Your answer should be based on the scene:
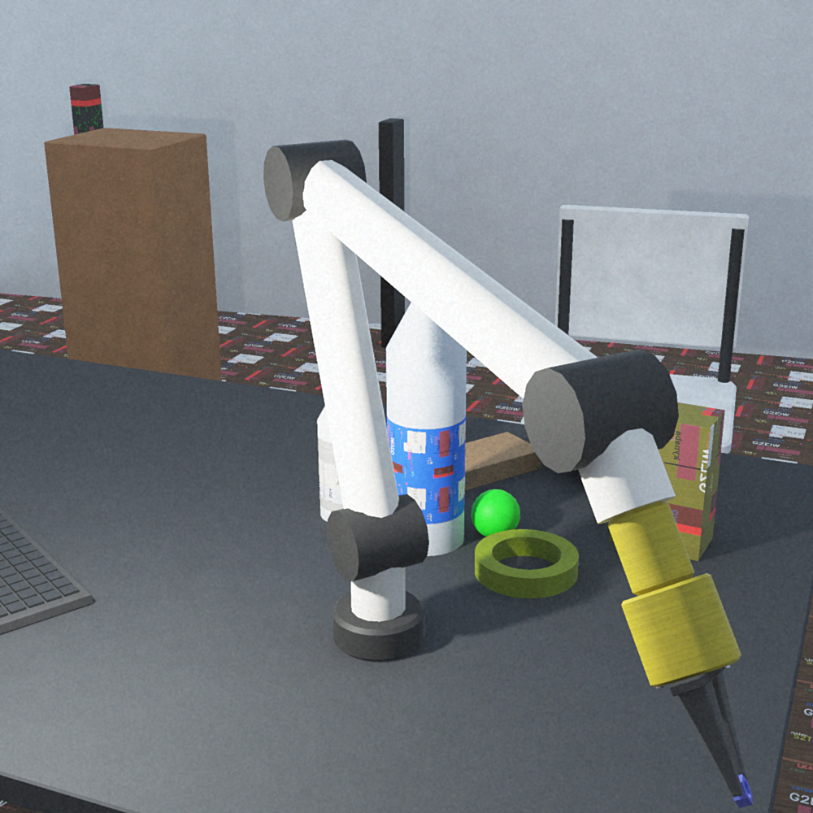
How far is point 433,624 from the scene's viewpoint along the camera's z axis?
1.224 meters

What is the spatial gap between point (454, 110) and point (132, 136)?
55.30 inches

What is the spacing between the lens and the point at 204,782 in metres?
0.996

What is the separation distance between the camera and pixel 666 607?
0.747 metres

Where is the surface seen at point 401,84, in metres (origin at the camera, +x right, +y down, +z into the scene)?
(-0.019, -1.187, 4.431)

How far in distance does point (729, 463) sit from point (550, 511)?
292 millimetres

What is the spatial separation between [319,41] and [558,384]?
3.949 metres

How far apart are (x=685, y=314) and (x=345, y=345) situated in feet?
5.906

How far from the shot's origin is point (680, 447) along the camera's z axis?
4.301 feet

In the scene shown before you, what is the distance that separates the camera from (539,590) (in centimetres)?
127.0

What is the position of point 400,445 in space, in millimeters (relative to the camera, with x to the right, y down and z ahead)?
(-7, 42, 1324)

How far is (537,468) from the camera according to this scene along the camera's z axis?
1.581 meters

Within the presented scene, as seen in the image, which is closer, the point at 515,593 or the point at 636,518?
the point at 636,518

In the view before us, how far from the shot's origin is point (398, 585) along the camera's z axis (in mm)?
1162

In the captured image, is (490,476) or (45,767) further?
(490,476)

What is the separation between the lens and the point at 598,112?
427.1cm

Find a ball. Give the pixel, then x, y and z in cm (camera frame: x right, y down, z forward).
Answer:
[495,512], at (10.1, 12.1, 136.8)

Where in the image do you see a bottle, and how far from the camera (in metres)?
(428,423), 1.303 metres

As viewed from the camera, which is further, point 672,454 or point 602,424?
point 672,454
